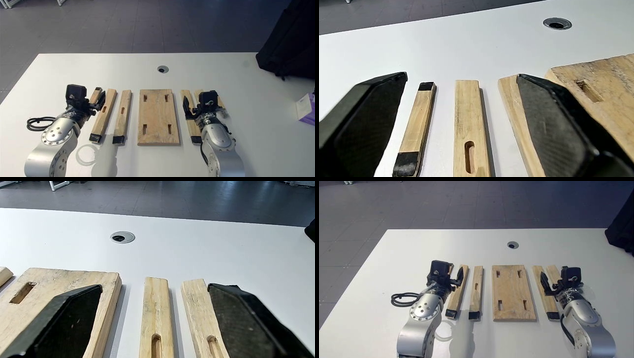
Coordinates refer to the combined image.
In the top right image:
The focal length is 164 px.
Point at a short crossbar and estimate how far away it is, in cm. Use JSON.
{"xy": [416, 130], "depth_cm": 20.4}
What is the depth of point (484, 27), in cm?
40.2
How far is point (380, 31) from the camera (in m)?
0.443
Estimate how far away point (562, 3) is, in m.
0.455
